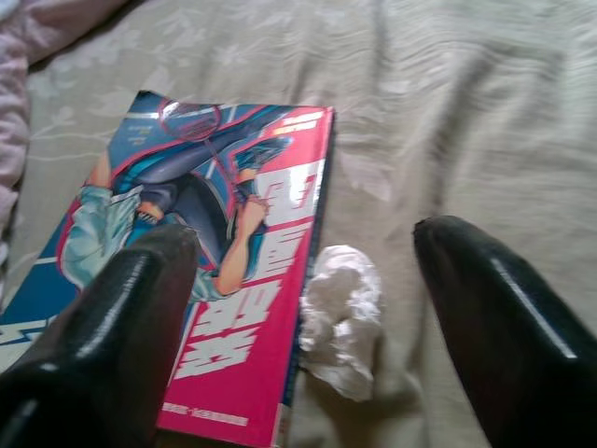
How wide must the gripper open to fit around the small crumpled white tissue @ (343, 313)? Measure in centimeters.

~3.3 cm.

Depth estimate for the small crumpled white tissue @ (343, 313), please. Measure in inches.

~6.1 in.

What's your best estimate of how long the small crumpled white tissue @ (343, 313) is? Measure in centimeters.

~6.3 cm.

